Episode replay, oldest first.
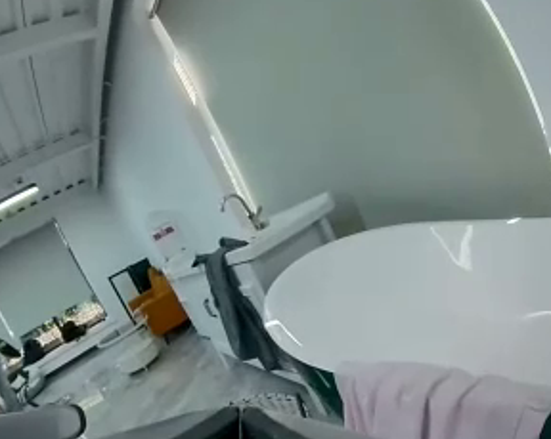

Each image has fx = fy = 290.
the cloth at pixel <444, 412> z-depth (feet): 1
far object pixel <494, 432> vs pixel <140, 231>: pixel <140, 231>
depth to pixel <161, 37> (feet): 6
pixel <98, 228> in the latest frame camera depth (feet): 15
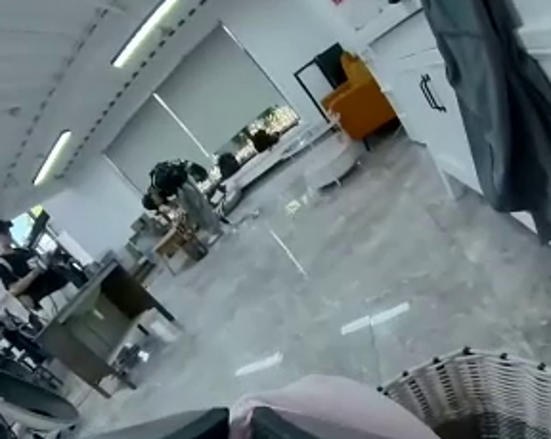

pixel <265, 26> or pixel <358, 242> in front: pixel <358, 242>
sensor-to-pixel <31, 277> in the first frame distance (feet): 13
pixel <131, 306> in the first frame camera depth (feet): 13
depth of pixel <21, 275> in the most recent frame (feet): 6
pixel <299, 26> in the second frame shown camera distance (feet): 13
